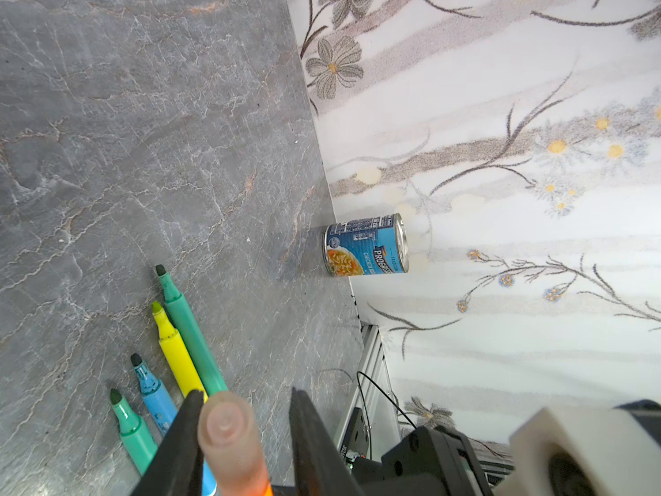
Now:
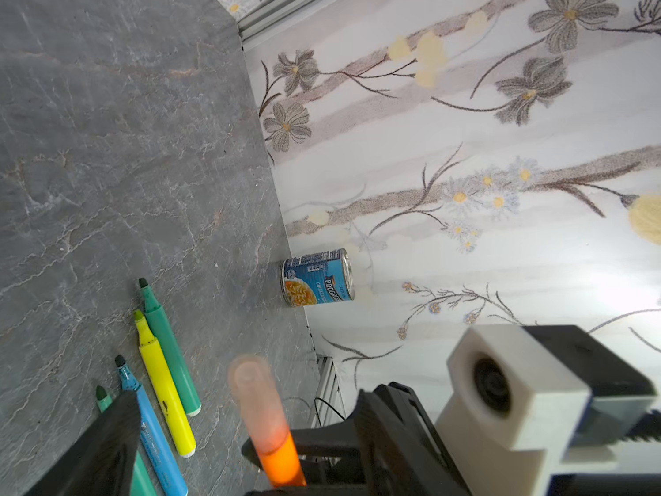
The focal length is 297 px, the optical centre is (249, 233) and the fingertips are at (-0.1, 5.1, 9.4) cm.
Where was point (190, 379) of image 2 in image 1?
[217, 369]
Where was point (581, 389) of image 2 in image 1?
out of view
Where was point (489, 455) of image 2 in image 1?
out of view
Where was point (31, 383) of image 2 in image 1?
[35, 393]
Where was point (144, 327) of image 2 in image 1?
[163, 320]
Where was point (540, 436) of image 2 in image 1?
out of view
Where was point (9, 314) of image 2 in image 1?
[2, 321]
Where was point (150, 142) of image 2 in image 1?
[166, 101]
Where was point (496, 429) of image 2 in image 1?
out of view
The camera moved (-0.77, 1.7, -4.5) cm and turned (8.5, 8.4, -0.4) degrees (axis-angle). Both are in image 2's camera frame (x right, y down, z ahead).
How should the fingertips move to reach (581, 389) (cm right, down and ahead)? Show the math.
Same point in image 1: out of view, so can't triangulate
Depth by eye ≈ 9.3 cm
Right of the camera ≈ 10.4 cm
Down from the camera ≈ 4.6 cm
From the fingertips = (right, down, depth) − fingertips = (10.4, 4.6, 9.3) − (-0.1, 5.1, 9.4) = (10.5, -0.5, -0.1) cm
Would closing now pinch that exact spot? no
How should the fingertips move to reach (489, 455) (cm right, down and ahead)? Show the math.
Same point in image 1: out of view, so can't triangulate
Depth by eye ≈ 12.2 cm
Right of the camera ≈ 9.9 cm
Down from the camera ≈ 8.6 cm
From the fingertips = (right, down, depth) − fingertips = (9.9, 8.6, 12.2) − (-0.1, 5.1, 9.4) = (10.0, 3.5, 2.8) cm
Would closing now pinch that exact spot? no
